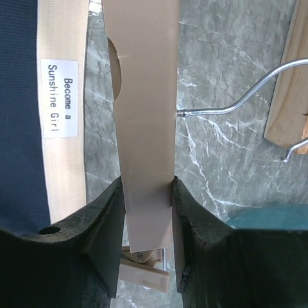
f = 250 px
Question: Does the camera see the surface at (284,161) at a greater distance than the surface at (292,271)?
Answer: Yes.

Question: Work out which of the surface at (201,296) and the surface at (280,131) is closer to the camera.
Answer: Comparing how far the surface at (201,296) and the surface at (280,131) are from the camera, the nearer is the surface at (201,296).

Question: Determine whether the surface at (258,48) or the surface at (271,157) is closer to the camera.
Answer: The surface at (258,48) and the surface at (271,157) differ in depth, and the closer of them is the surface at (258,48).

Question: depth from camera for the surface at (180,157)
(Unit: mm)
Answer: The camera sees the surface at (180,157) at a depth of 283mm.

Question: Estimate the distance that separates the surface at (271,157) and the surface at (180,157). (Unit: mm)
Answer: Straight-line distance, the surface at (271,157) to the surface at (180,157): 138mm.

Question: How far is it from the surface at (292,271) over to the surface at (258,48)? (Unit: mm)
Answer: The segment joining the surface at (292,271) and the surface at (258,48) has a length of 278mm.

